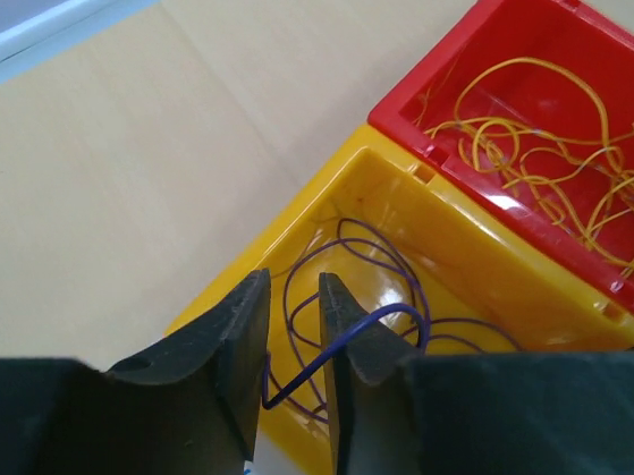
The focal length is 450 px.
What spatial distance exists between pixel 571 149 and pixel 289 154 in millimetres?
164

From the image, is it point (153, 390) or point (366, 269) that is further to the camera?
point (366, 269)

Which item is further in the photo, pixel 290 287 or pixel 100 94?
pixel 100 94

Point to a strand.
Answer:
(340, 341)

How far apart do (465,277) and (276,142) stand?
13.6 centimetres

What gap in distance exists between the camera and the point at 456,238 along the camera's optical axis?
19.3 cm

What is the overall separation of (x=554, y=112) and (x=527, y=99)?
16 millimetres

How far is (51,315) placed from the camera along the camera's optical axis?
238 mm

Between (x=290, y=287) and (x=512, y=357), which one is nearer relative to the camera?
(x=512, y=357)

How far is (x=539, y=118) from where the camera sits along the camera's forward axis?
259mm

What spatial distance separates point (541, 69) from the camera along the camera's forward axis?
0.773 feet

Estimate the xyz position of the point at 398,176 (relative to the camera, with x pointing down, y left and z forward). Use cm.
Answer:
(-2.6, -3.4, 18.7)

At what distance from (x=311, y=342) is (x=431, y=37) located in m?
0.21

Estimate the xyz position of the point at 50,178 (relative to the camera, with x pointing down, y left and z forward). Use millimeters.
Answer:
(-35, 159, 260)

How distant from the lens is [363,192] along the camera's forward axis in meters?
0.22

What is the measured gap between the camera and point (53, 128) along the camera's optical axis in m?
0.27

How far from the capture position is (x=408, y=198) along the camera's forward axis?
0.641 feet

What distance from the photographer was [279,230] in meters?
0.18
